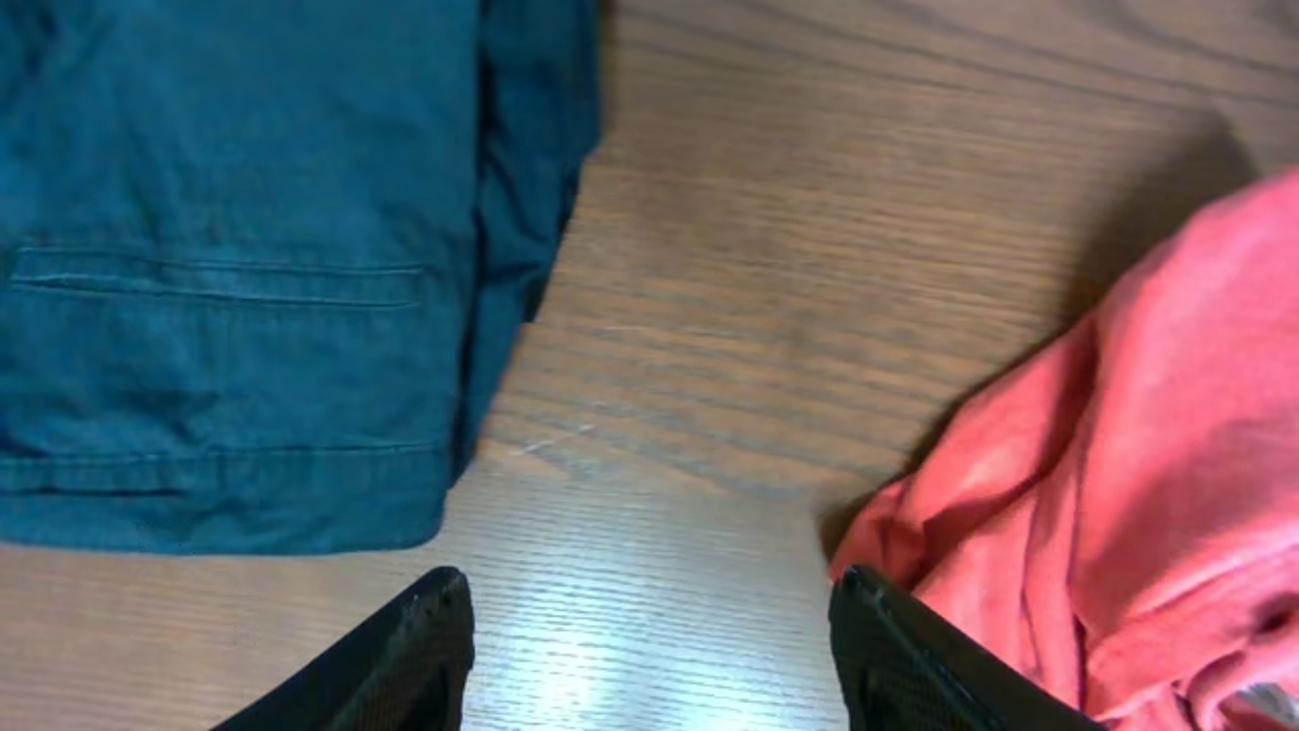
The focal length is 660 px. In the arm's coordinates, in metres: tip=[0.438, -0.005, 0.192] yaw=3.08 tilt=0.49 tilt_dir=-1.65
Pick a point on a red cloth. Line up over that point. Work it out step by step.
Red cloth: pixel (1088, 526)
Spot straight below the gripper: (646, 459)
Offset right in the picture ≈ 0.160 m
Offset up in the picture ≈ -0.018 m
Picture right, in the arm's axes = (cos(yaw), sin(yaw)) = (cos(3.08), sin(3.08)) = (-0.998, 0.062)
Picture up, in the arm's axes = (-sin(yaw), cos(yaw)) = (-0.062, -0.998)
Move = offset right × picture right + offset up × picture up = 0.160 × (-0.998, 0.062) + (-0.018) × (-0.062, -0.998) = (-0.159, 0.028) m
Target = tip + move = (0.438, -0.005) + (-0.159, 0.028) = (0.279, 0.023) m
Length of the move = √((-0.159)² + 0.028²) = 0.161 m
Already lined up (within 0.02 m)? 0.161 ≥ 0.02, so no
